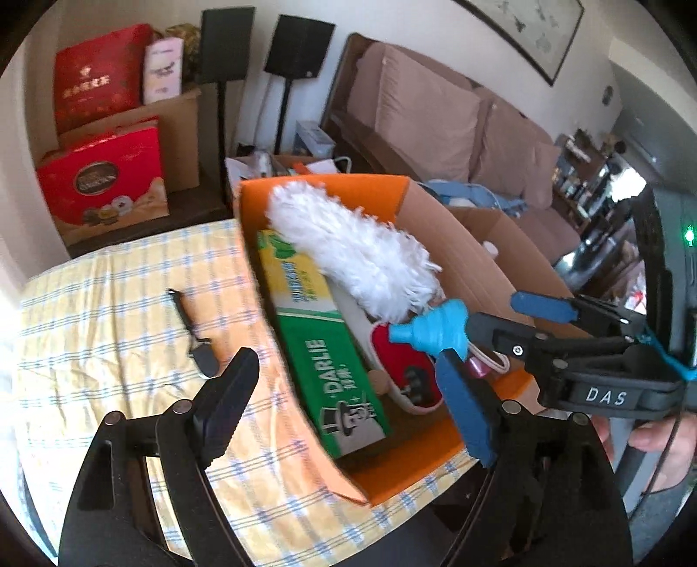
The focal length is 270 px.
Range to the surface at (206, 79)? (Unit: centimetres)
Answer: Approx. 48.0 centimetres
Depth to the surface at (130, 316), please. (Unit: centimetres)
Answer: Approx. 21.9 centimetres
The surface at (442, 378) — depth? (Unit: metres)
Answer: Approx. 0.104 metres
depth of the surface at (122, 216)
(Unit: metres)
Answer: Approx. 0.455 metres
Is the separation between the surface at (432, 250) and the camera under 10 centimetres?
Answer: No
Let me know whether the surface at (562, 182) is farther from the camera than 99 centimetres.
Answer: Yes
